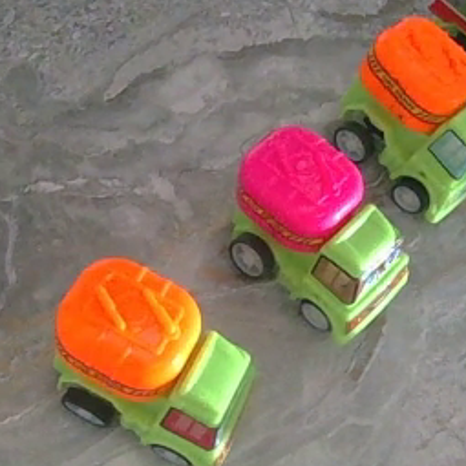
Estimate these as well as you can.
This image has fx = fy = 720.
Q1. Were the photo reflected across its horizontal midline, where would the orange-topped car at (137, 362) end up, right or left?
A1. left

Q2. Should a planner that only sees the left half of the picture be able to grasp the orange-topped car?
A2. yes

